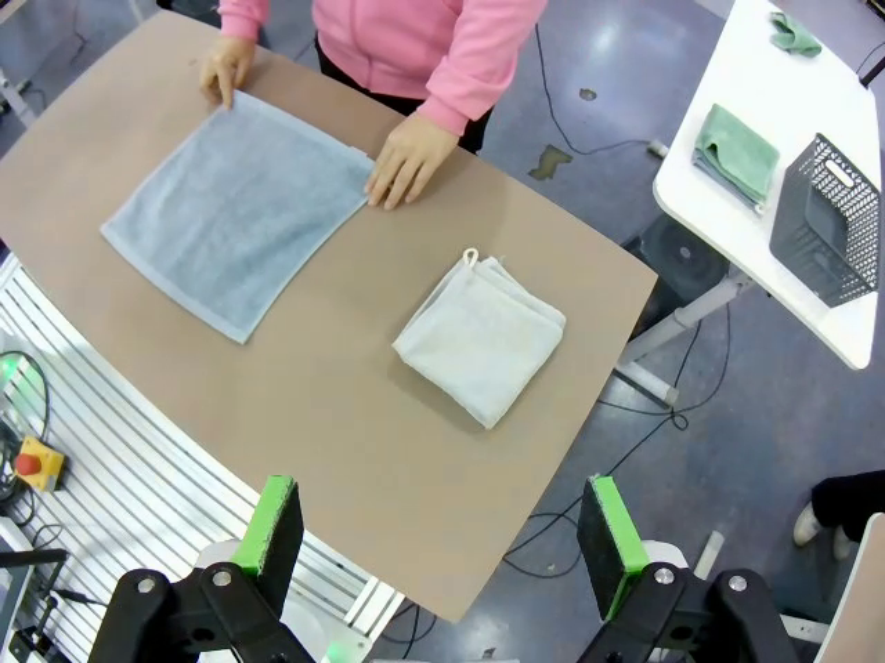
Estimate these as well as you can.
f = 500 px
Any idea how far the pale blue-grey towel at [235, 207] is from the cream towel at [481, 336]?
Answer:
Estimated: 42.1 centimetres.
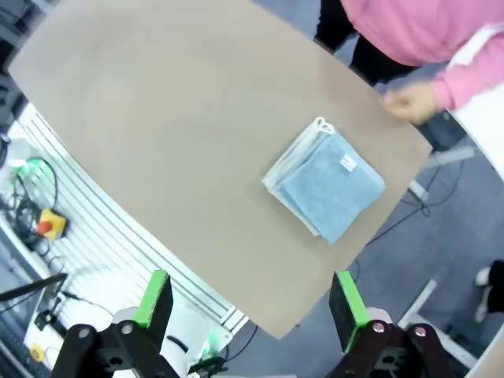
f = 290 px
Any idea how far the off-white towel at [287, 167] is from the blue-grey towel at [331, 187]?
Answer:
Estimated: 9.9 centimetres.
